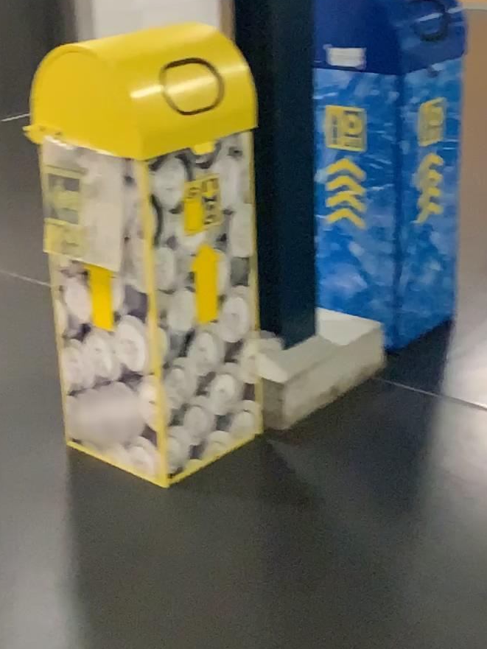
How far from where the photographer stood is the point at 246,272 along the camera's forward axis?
2.98 m

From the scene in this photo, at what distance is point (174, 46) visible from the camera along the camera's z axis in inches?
105

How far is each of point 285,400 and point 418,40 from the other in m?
1.08

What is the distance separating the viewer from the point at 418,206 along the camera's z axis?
11.1 feet

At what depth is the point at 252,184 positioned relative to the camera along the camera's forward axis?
313 centimetres

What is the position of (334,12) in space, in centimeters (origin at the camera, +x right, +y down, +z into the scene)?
(27, -90, 336)

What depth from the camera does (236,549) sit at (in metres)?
2.62

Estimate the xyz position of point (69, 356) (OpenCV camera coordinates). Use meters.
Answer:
(-0.43, 0.08, 2.95)

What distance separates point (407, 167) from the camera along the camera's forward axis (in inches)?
135

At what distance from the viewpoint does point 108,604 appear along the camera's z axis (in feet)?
8.00

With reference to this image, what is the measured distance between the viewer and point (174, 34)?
266 centimetres

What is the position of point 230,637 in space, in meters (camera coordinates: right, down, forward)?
(-0.03, 0.61, 2.33)

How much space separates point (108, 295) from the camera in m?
2.80
